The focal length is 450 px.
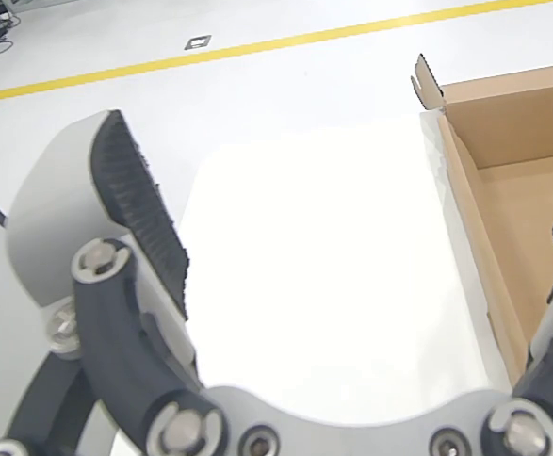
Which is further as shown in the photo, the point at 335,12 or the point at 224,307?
the point at 335,12

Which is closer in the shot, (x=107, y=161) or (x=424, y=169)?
(x=107, y=161)

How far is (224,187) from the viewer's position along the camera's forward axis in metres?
0.47

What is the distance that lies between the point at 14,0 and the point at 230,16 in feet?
7.22

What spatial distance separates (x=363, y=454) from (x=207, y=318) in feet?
1.06

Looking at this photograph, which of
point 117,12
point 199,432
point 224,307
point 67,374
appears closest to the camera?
point 199,432

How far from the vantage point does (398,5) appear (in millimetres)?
1947

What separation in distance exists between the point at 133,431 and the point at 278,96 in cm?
177.0

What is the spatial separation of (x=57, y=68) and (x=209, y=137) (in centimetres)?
129.8

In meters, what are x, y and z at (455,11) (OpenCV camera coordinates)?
(0.786, -0.950, 1.785)

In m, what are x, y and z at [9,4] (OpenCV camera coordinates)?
(-1.945, -1.600, 3.280)

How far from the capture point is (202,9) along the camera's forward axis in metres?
2.48

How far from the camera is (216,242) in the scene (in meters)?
0.43

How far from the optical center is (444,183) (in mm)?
390

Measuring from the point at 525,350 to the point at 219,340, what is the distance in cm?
21.8

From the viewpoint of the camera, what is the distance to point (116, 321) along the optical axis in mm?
83

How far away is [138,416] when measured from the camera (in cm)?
7.4

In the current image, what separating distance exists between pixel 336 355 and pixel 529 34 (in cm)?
176.8

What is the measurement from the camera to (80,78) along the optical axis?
7.645 feet

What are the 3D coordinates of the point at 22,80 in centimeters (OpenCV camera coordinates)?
(-135.9, -78.3, 250.3)

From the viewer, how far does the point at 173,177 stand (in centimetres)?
162.9

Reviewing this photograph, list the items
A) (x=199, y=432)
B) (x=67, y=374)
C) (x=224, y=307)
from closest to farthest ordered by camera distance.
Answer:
1. (x=199, y=432)
2. (x=67, y=374)
3. (x=224, y=307)

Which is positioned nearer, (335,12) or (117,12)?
(335,12)
